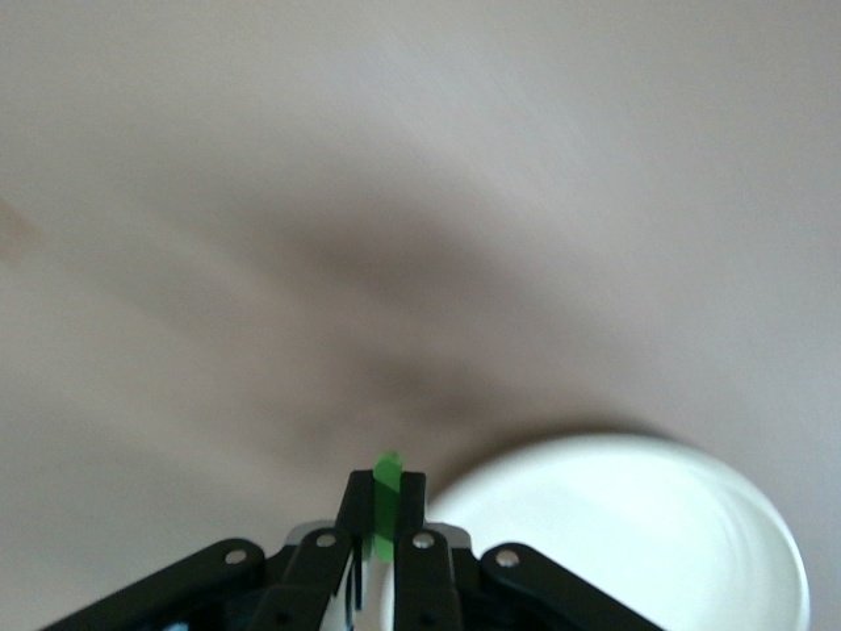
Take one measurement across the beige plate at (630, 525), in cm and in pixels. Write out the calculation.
True size ≈ 16.0 cm
Edges: (490, 464), (809, 591)
Size in the image = √((809 − 490)² + (591 − 464)²) = 343 px
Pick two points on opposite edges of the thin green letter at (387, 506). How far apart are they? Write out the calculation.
True size ≈ 3.1 cm
Edges: (386, 561), (388, 452)
Size in the image = √((388 − 386)² + (561 − 452)²) = 109 px
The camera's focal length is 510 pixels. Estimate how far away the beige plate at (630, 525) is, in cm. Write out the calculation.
Depth = focal length × true size ÷ size in the image = 510 × 16.0 ÷ 343 = 23.8 cm
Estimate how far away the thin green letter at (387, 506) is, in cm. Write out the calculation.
Depth = focal length × true size ÷ size in the image = 510 × 3.1 ÷ 109 = 14.5 cm
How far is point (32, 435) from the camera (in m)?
0.247
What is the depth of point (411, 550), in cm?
11.4
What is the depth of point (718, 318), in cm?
22.7
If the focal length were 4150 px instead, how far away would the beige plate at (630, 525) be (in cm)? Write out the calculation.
Depth = focal length × true size ÷ size in the image = 4150 × 16.0 ÷ 343 = 193.6 cm
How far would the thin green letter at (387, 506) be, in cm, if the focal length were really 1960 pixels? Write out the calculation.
Depth = focal length × true size ÷ size in the image = 1960 × 3.1 ÷ 109 = 55.7 cm
